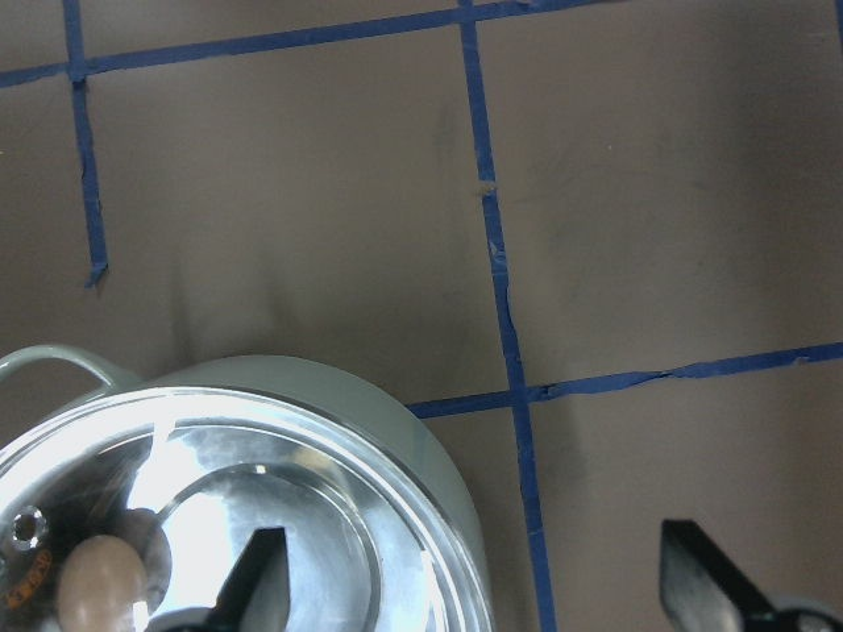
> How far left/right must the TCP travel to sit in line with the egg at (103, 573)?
6.8 inches to the left.
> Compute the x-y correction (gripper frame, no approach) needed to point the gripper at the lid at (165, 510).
Move the gripper 5.9 inches to the left and 2.5 inches down.
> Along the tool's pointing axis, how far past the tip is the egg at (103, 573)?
That'd be 5.3 inches.
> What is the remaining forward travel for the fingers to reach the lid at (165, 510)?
About 6.3 inches.
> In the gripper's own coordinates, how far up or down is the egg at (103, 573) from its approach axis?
Estimate: 3.4 inches down.
